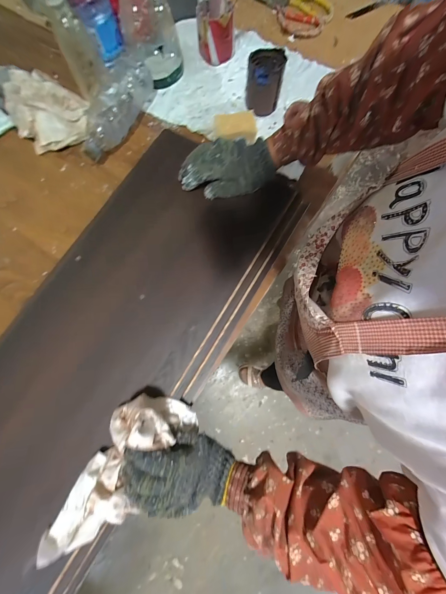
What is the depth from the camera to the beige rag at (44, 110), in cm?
45.1
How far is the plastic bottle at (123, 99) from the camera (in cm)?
44.1
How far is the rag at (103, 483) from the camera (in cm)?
29.7
